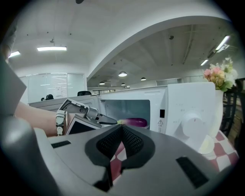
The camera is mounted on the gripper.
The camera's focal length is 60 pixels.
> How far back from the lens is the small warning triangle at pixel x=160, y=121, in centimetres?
13.0
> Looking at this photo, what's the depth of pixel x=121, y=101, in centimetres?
49.1
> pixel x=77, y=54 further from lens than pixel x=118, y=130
yes
